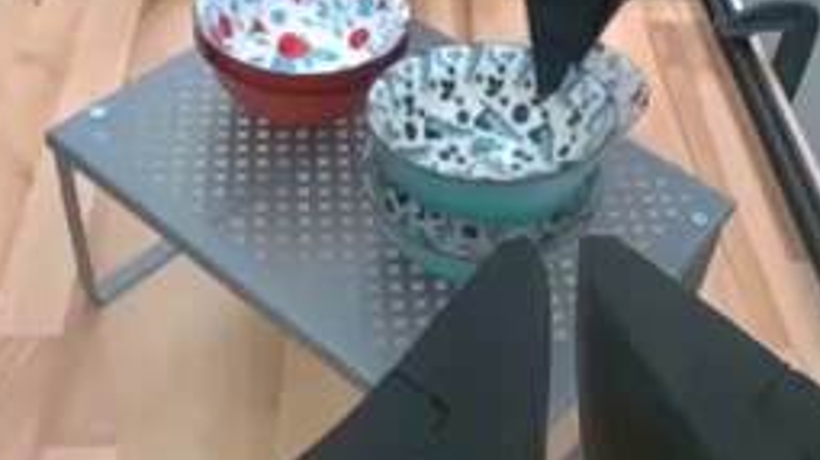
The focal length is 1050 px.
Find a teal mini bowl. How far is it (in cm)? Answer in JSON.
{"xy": [487, 146], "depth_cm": 49.5}
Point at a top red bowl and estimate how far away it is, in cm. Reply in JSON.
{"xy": [300, 11], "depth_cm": 59.0}
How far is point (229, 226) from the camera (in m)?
0.54
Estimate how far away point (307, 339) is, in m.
0.50
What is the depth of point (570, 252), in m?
0.53
